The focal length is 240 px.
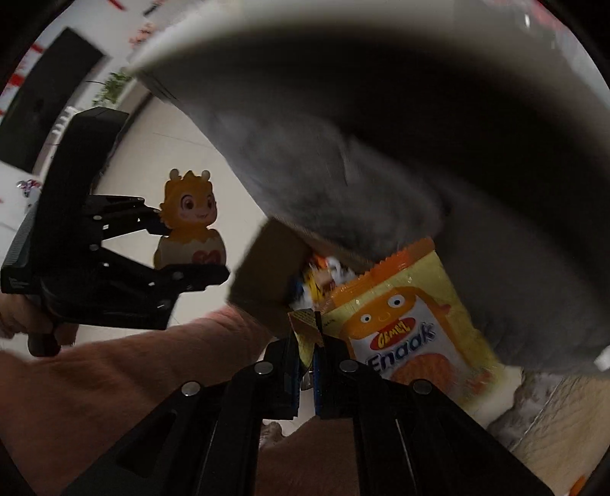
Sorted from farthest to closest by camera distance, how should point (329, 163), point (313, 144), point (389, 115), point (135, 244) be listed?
1. point (135, 244)
2. point (329, 163)
3. point (313, 144)
4. point (389, 115)

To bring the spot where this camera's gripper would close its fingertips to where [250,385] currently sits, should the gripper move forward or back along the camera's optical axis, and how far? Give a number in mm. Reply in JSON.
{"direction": "back", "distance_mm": 59}

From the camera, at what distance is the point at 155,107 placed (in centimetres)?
142.5

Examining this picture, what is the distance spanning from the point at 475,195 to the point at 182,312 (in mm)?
1177

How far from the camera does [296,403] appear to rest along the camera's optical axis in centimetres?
7.2

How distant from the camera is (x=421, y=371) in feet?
0.373

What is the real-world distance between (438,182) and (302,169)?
5.58 inches

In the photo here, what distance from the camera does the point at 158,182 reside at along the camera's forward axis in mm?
1176

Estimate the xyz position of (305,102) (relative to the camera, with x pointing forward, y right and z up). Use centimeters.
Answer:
(11.5, -0.1, 9.6)

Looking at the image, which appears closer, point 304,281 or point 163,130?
point 304,281

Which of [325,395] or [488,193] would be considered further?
[488,193]

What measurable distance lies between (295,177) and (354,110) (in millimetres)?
156

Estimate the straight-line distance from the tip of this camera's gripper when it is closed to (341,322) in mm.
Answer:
19

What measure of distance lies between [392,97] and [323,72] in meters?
0.036

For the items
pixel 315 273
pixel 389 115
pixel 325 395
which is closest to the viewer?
pixel 325 395

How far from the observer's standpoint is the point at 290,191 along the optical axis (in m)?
0.317

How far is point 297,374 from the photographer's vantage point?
0.278 feet

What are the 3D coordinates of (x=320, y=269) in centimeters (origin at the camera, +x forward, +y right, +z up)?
(64.4, 3.6, -1.3)

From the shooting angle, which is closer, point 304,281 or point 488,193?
point 488,193

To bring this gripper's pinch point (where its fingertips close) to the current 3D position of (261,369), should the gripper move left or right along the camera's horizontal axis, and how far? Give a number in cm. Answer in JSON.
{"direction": "left", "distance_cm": 1.8}

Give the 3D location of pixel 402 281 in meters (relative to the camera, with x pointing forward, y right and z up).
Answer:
(0.128, 0.055, -0.009)

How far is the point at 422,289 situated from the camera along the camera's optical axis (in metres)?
0.124

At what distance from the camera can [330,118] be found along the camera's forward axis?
0.395ft

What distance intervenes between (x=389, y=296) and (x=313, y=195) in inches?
7.90

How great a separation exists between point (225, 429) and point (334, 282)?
1.832ft

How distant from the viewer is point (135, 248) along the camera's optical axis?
1.188 m

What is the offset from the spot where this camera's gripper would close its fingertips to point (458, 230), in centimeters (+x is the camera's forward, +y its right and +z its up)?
(2.1, 11.3, 6.3)
